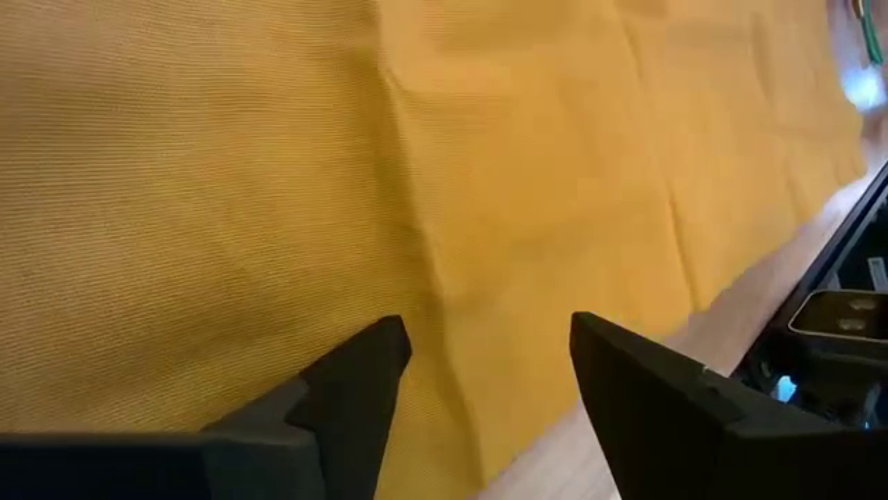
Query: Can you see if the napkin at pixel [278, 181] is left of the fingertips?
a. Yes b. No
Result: a
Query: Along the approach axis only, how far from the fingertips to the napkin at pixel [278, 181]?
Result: 0.007 meters.
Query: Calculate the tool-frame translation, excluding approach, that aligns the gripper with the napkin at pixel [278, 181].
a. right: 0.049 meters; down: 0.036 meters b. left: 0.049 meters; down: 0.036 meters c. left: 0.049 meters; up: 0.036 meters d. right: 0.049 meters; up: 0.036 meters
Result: c
